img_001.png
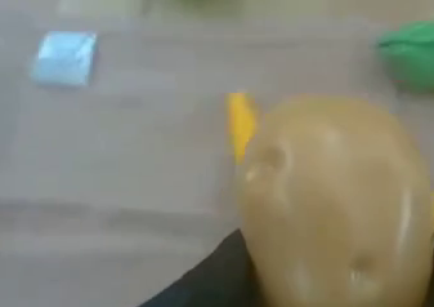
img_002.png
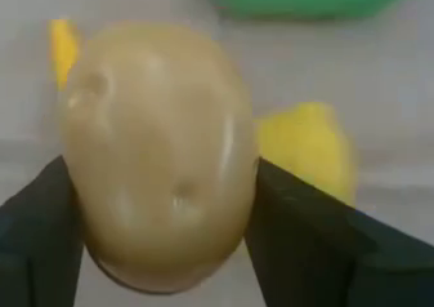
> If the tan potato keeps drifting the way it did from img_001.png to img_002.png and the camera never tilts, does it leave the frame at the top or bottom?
top
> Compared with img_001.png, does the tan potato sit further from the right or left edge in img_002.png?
right
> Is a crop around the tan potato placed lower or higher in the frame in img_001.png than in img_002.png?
lower
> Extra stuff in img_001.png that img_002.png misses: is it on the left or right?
left
